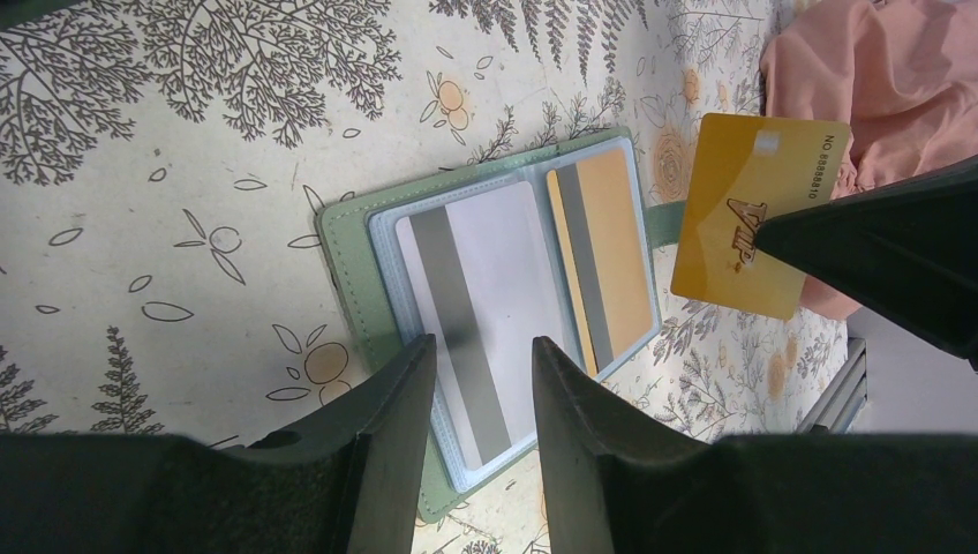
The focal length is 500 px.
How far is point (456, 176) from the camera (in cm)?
16.1
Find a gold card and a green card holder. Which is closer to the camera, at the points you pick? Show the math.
Gold card: at (768, 158), depth ≈ 20.0 cm
Green card holder: at (340, 222), depth ≈ 13.7 cm
Depths: 13.7 < 20.0
Closer: green card holder
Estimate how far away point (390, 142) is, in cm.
15.0
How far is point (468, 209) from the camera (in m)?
0.159
